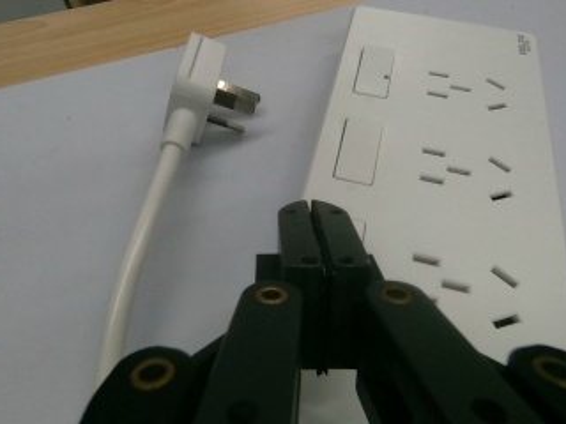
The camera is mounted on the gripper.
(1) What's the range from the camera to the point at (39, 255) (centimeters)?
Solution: 14.2 cm
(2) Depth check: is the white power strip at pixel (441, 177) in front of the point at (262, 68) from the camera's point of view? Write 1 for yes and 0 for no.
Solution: 1
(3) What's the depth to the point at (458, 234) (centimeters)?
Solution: 12.4 cm
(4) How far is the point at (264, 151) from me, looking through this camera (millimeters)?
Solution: 172 mm
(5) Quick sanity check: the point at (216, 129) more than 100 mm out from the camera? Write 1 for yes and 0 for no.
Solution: 1
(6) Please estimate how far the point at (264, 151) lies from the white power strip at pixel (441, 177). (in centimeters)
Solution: 7.5 cm
